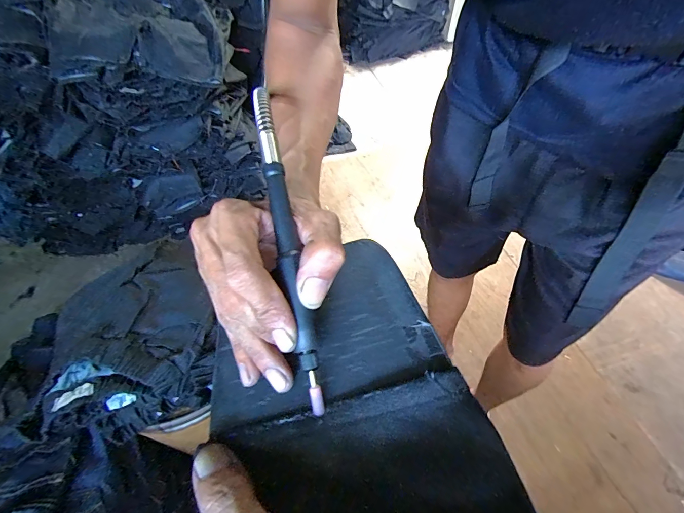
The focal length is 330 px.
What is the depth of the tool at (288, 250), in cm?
21.2
